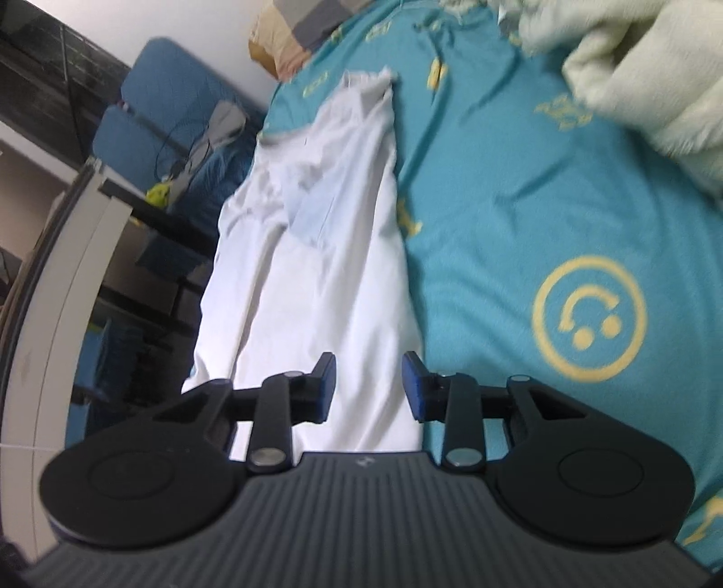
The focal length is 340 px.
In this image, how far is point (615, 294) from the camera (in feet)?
0.526

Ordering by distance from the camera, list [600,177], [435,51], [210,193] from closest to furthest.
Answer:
1. [600,177]
2. [435,51]
3. [210,193]

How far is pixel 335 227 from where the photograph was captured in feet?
0.962

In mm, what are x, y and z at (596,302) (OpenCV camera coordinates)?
(135, 12, 165)

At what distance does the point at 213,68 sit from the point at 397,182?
123.8cm

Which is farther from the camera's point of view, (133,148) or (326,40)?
(133,148)

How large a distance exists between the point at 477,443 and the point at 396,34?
67.2cm

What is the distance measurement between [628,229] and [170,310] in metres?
2.087

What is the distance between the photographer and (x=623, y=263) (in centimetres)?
16.5

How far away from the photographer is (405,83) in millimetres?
399

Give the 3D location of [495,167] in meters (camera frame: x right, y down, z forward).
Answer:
(0.106, -0.095, 0.256)

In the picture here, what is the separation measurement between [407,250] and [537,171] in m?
0.124

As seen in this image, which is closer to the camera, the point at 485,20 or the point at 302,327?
the point at 302,327

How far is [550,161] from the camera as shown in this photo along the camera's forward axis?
0.228m

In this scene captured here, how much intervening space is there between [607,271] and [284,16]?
1.039m

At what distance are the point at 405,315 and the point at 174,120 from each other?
1.422m

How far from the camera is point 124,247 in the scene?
1496 mm

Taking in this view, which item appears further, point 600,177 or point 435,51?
point 435,51

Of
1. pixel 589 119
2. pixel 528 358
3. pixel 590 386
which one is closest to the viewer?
pixel 590 386

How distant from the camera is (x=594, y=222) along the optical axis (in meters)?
0.188

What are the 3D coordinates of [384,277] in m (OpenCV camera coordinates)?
(0.012, -0.003, 0.245)

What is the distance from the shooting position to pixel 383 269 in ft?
0.818

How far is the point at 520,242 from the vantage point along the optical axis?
0.212m
